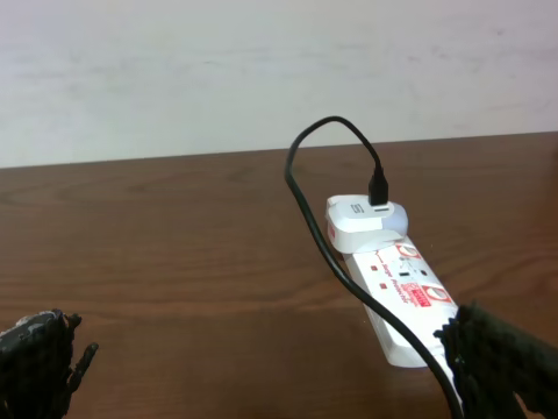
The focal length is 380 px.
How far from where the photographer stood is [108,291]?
1.113 feet

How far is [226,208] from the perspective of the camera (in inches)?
18.13

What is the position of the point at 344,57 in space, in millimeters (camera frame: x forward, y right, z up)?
(567, 97, 226)

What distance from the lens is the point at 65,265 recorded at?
37.1 centimetres

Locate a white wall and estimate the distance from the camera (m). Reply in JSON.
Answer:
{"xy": [231, 70], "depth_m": 0.554}

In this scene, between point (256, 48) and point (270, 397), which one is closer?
point (270, 397)

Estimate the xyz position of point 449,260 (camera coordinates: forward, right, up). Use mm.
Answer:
(374, 163, -49)

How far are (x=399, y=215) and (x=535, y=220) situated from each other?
0.193 metres

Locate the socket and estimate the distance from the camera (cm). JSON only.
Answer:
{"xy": [402, 296], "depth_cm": 29.5}

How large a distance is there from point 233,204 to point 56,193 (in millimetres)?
255

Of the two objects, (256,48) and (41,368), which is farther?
(256,48)

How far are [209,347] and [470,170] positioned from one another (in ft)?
1.410

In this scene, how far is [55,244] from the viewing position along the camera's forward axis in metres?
0.402

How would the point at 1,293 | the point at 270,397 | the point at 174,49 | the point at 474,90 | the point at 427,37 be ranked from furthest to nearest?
1. the point at 474,90
2. the point at 427,37
3. the point at 174,49
4. the point at 1,293
5. the point at 270,397

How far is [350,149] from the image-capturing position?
602 mm

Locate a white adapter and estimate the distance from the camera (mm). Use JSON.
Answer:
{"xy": [363, 219], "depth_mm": 340}

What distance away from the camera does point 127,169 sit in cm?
56.2

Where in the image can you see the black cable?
(305, 204)

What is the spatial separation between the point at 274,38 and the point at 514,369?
54.4 cm

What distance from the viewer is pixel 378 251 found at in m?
0.338

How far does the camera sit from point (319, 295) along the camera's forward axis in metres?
0.334
